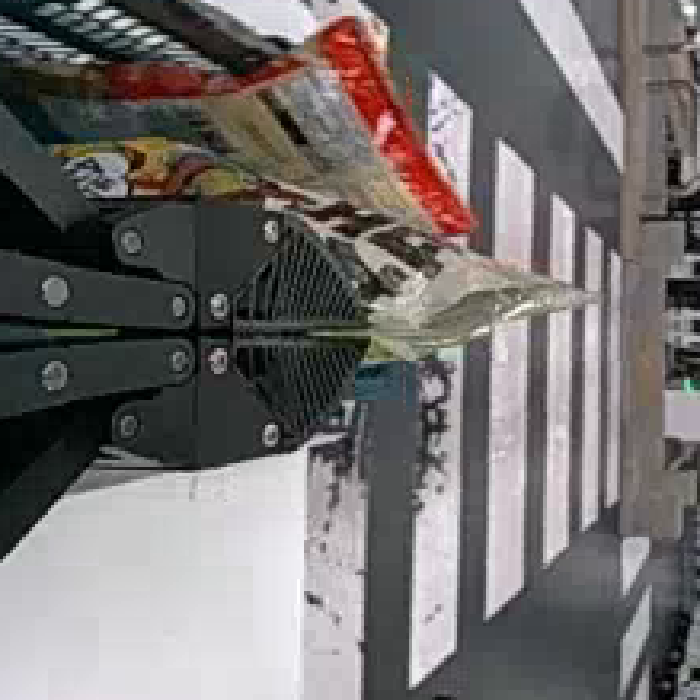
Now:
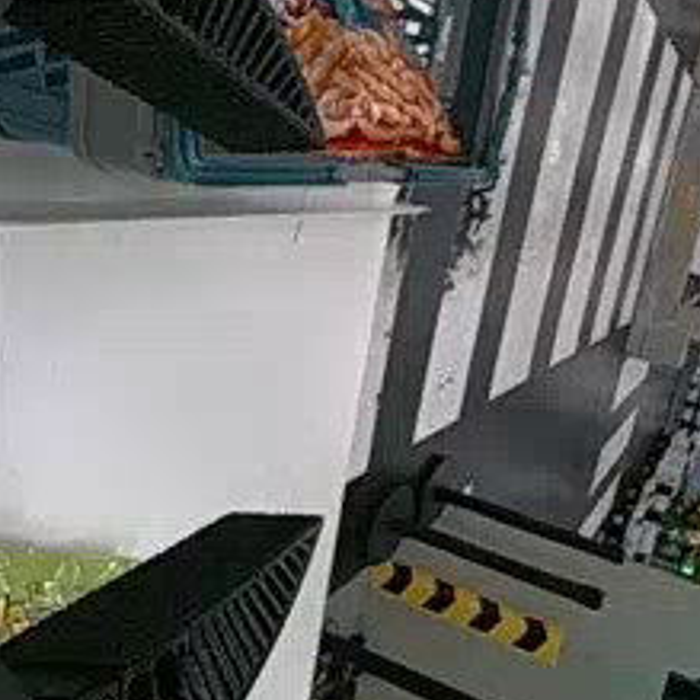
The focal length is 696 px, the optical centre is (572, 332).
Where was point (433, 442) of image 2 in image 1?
[432, 683]
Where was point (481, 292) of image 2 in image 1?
[454, 506]
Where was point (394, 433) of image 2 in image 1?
[387, 683]
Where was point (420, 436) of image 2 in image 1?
[416, 679]
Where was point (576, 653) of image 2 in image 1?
out of view
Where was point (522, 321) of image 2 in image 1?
[505, 525]
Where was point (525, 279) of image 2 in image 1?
[499, 481]
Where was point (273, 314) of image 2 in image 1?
[171, 592]
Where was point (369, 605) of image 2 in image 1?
out of view
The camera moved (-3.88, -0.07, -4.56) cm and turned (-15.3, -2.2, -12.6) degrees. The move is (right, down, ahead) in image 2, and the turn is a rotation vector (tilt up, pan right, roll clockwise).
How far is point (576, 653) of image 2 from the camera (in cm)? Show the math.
Same point in image 1: out of view, so can't triangulate
Depth by eye: about 251.8 cm
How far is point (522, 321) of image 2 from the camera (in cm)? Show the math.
Same point in image 1: (505, 525)
Lens distortion: small
Without the rotation = (505, 525) rotated by (15.3, 2.2, 12.6) degrees = (515, 320)
Shift in x = 515 - 522 = -7 px, too small to triangulate
Depth by eye: about 357.7 cm
